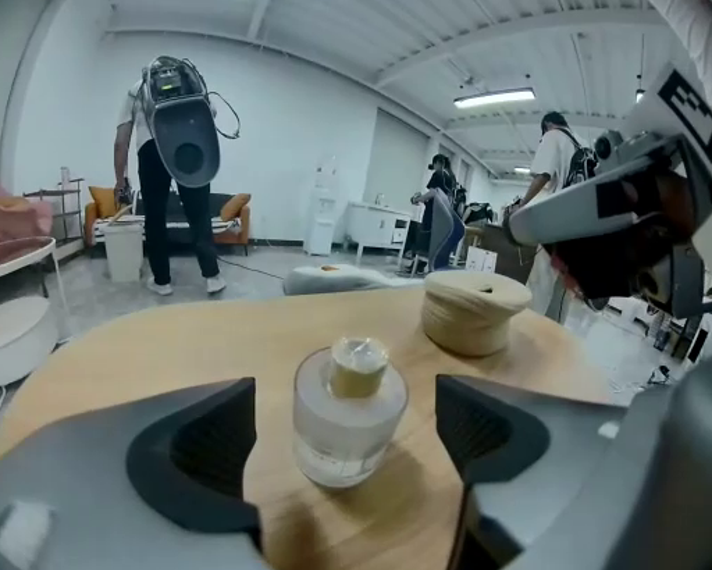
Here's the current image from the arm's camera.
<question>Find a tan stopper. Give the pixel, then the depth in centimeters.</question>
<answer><358, 371>, 10 cm</answer>
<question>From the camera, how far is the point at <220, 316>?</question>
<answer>Roughly 28 cm.</answer>
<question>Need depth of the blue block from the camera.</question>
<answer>Not in frame.</answer>
